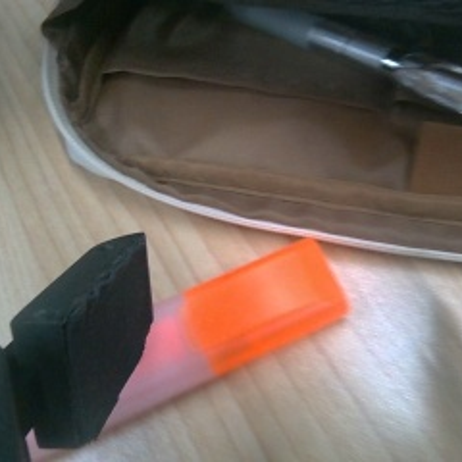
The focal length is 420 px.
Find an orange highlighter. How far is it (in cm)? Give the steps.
Pixel: (241, 314)
Endpoints: (188, 291), (227, 371)
Span in pixels = √((227 - 188)² + (371 - 291)²) = 89 px
Physical span ≈ 2.3 cm
Distance from the camera = focal length · physical span / span in pixels = 420 · 2.3 / 89 = 10.9 cm
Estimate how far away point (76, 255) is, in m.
0.136
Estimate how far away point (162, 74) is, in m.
0.148
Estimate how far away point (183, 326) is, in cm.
10.8
